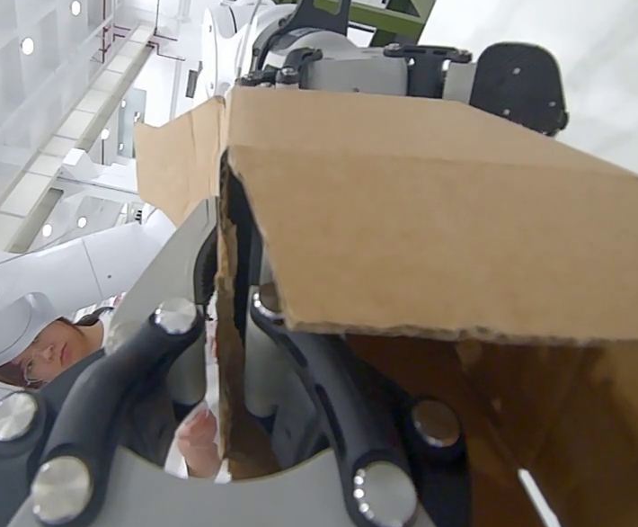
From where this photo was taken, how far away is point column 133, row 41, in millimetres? I'd say 5491 mm.
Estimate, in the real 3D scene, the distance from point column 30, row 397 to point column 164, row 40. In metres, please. Best guess: 6.550 m.
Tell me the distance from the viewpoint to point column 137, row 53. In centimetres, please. Roughly 542.9 cm.
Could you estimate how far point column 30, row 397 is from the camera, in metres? Roughly 0.069 m from the viewpoint.
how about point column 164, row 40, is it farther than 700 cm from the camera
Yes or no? No.
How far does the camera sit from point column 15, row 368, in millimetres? It's about 824 mm away.
